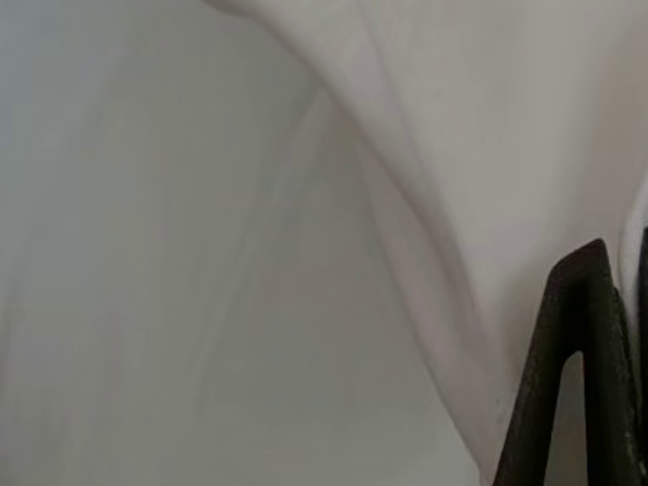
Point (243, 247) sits 0.40 m from the camera.
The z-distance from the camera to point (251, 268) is 0.39 m.
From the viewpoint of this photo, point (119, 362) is 0.40 m away.
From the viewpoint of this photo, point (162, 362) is 0.39 m away.
